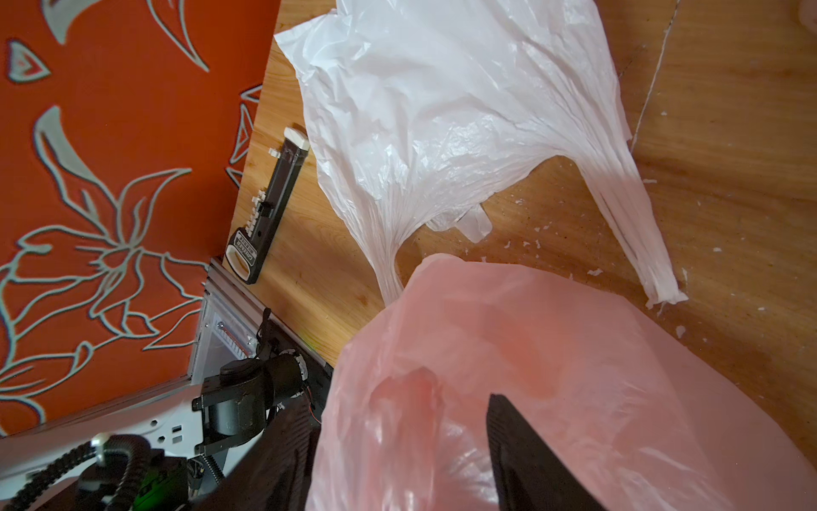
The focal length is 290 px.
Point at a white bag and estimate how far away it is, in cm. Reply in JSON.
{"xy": [452, 91], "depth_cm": 32.3}
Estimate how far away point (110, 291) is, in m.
0.49
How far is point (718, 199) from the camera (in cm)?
22.4
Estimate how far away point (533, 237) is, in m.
0.29
